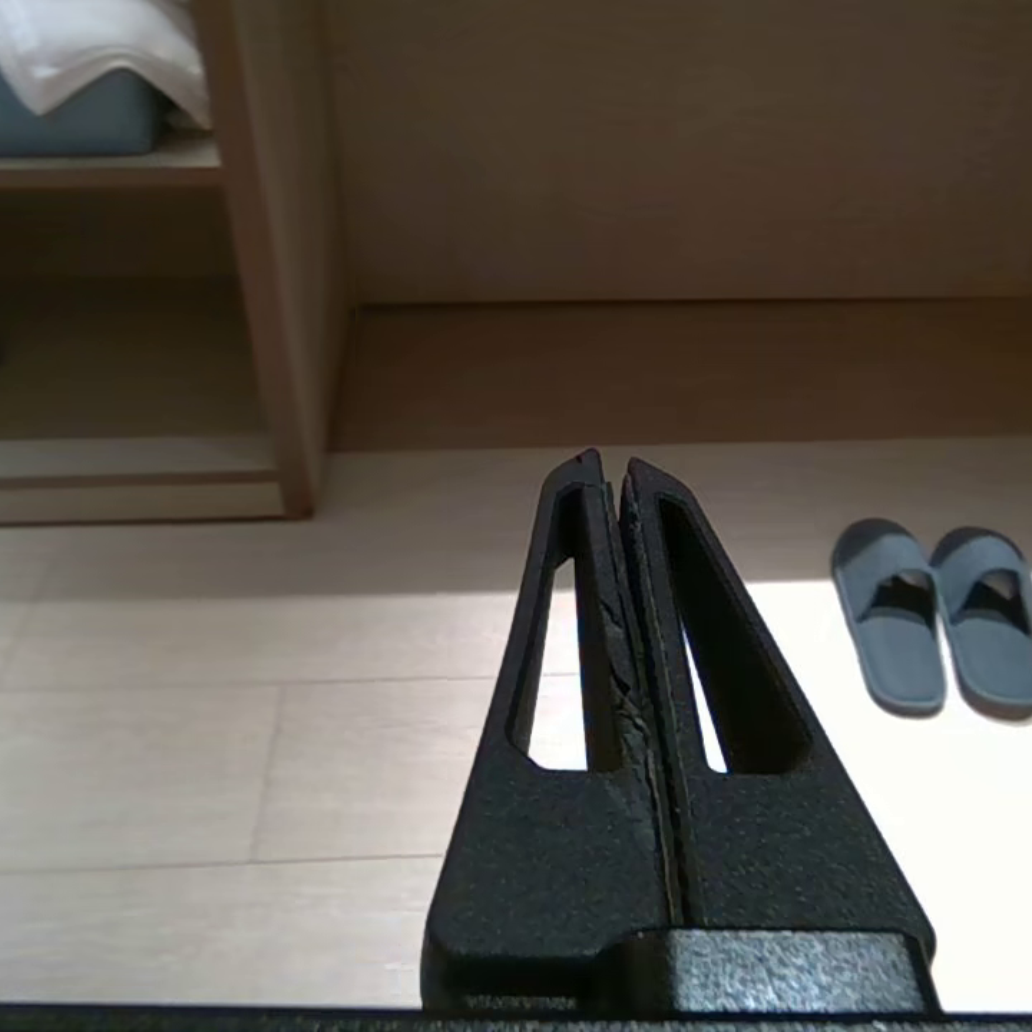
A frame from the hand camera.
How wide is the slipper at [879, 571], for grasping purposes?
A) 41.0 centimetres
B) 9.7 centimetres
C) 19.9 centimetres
B) 9.7 centimetres
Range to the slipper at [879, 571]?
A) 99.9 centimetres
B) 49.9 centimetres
A) 99.9 centimetres
